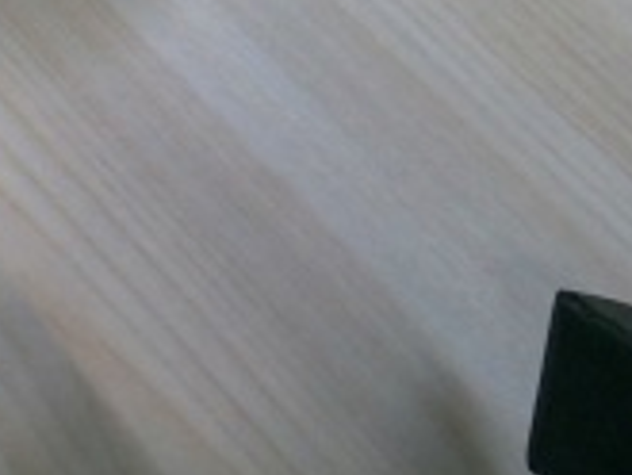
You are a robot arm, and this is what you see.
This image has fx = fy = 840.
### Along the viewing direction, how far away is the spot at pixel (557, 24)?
141 mm

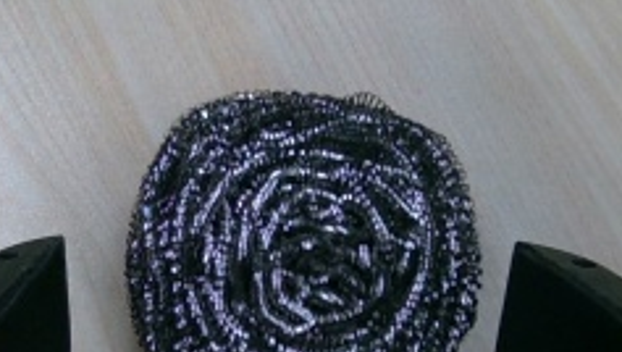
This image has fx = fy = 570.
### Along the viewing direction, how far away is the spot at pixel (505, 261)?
129 mm

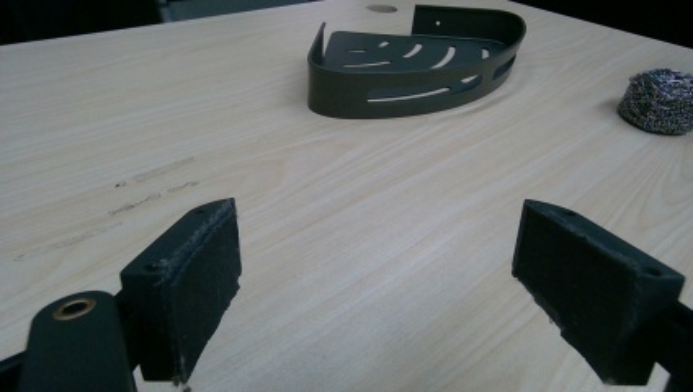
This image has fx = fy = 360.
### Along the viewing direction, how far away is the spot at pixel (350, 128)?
292 mm

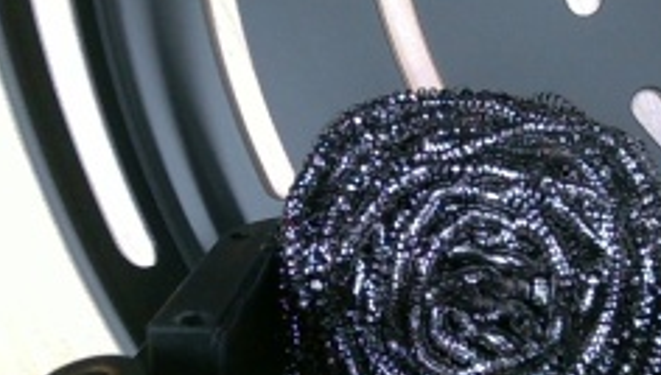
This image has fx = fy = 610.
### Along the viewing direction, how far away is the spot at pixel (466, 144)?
78 mm

